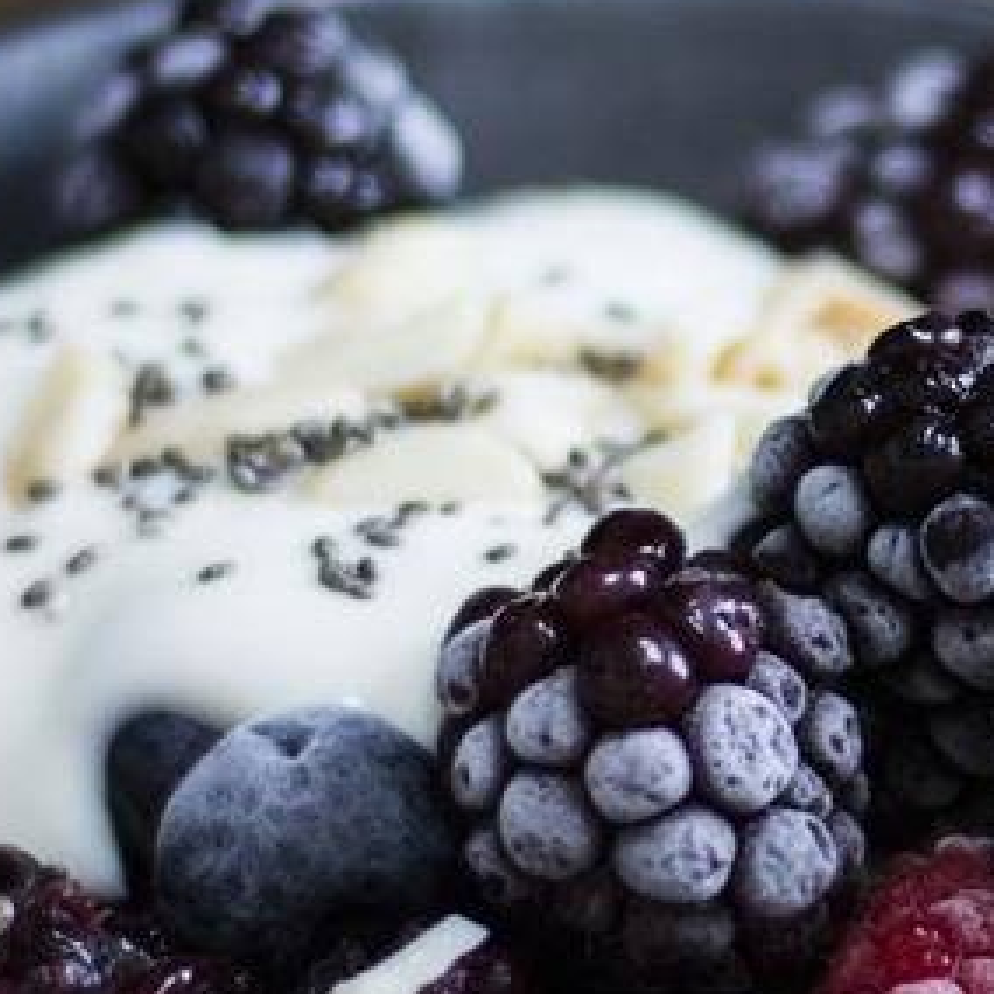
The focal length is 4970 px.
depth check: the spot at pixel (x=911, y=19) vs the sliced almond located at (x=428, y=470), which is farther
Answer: spot at pixel (x=911, y=19)
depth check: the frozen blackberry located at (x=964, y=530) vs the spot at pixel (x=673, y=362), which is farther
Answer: spot at pixel (x=673, y=362)
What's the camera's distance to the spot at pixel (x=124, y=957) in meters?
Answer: 0.240
